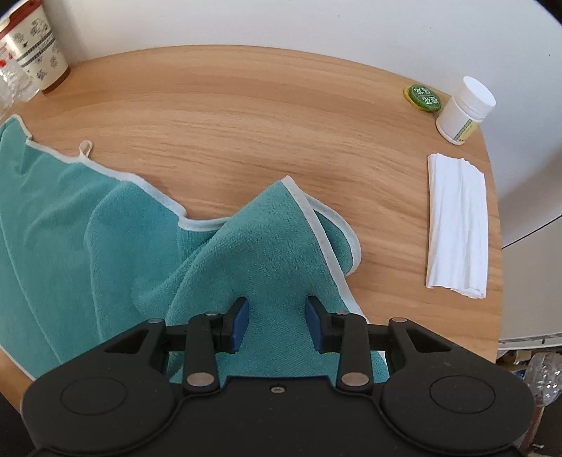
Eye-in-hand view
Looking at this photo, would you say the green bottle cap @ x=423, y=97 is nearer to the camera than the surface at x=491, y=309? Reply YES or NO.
NO
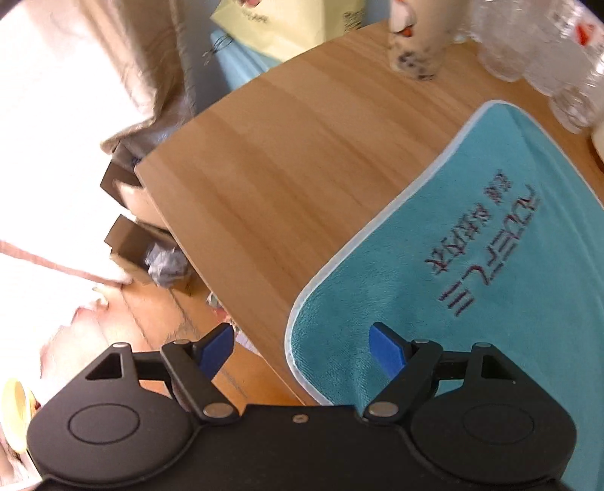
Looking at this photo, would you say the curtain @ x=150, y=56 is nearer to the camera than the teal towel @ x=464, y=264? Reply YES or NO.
NO
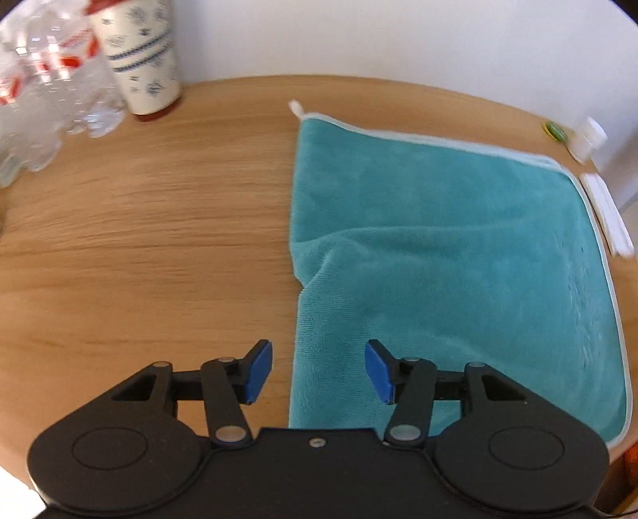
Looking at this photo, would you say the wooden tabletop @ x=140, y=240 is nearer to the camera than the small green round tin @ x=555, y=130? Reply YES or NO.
YES
